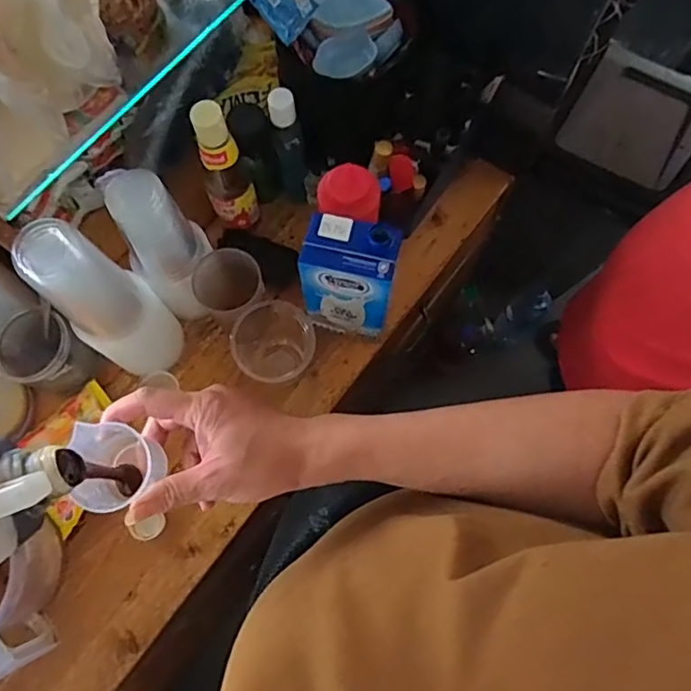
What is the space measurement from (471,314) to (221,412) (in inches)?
48.33

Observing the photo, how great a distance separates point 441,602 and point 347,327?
428 mm

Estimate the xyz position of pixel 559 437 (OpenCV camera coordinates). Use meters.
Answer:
(0.136, 0.059, 0.381)

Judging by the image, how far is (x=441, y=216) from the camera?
794mm

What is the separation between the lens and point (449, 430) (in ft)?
1.305

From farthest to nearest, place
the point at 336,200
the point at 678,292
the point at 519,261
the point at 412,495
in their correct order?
the point at 519,261
the point at 336,200
the point at 678,292
the point at 412,495

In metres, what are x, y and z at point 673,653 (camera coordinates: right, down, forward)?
(0.114, 0.107, 0.210)

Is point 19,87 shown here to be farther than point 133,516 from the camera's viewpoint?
Yes

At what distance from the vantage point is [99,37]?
0.499 metres

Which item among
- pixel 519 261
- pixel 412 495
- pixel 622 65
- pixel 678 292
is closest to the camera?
pixel 412 495

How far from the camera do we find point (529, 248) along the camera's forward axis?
4.614ft

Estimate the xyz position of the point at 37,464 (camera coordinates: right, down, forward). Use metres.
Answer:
(-0.167, 0.064, 0.303)

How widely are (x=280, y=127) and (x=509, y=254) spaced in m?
0.909

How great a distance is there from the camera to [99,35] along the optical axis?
1.639 feet

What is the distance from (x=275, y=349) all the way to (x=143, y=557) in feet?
0.944

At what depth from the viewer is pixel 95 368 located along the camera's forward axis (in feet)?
2.244

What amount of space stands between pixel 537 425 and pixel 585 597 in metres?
0.151

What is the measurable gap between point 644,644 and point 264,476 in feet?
0.774

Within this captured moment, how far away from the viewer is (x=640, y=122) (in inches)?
41.87

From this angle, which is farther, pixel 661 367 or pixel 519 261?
pixel 519 261

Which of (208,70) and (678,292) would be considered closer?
(678,292)

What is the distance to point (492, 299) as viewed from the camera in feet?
5.088

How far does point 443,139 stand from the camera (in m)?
0.651
